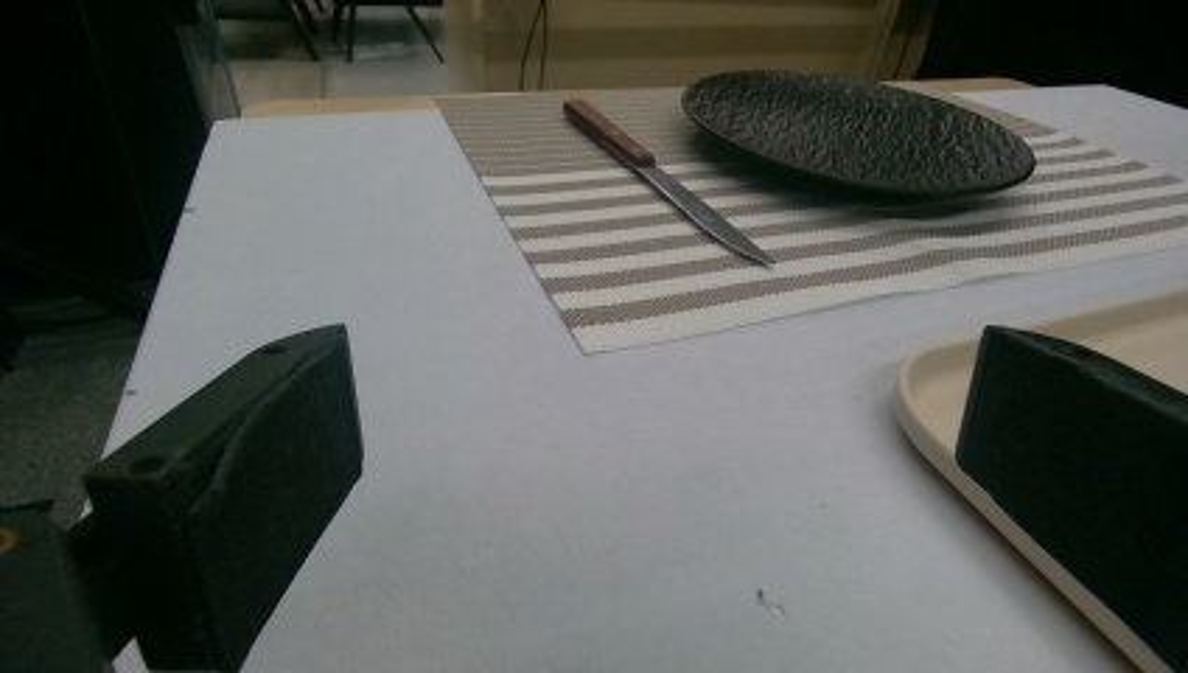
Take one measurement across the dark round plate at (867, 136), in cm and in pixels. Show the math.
Physical span: about 20.1 cm
Edge pixels: (682, 99), (1031, 168)
Span in the image = sqrt((1031 - 682)^2 + (168 - 99)^2) = 356 px
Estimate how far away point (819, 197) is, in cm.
33.5
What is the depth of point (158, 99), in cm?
110.8
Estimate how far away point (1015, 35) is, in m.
1.152
